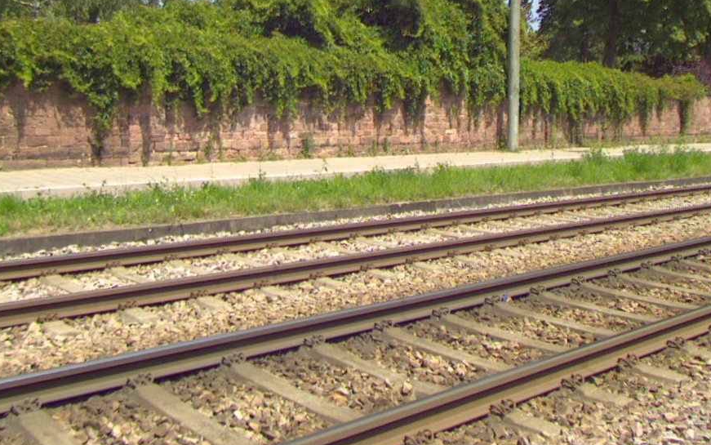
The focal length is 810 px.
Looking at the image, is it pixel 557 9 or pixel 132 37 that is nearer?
pixel 132 37

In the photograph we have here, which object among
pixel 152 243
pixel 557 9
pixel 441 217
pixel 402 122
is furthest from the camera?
pixel 557 9

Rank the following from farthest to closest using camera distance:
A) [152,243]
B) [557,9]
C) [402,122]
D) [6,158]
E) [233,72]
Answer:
[557,9] > [402,122] > [233,72] > [6,158] > [152,243]

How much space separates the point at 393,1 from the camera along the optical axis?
67.2 ft

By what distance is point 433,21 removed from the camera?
20766 mm

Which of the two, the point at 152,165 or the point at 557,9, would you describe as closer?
the point at 152,165

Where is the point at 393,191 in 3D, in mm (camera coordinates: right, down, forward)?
(554, -449, 11966)

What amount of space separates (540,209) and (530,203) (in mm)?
246

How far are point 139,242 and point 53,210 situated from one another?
1024 millimetres

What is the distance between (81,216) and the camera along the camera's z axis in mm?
8710

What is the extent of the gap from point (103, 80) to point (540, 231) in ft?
27.5

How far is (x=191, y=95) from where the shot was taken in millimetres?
15752

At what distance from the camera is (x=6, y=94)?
13335 millimetres

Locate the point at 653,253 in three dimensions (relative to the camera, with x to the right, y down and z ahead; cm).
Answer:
(305, 28, 871)

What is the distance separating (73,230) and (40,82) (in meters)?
6.39

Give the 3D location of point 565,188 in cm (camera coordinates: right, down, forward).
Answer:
(364, -60, 1448)

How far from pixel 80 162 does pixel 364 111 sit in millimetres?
7626

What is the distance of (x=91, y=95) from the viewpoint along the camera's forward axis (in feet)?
46.6

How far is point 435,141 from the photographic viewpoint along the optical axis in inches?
860

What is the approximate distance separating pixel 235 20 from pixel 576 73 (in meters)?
12.8

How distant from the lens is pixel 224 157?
16637mm

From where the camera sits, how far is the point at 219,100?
642 inches

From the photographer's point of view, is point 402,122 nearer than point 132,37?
No
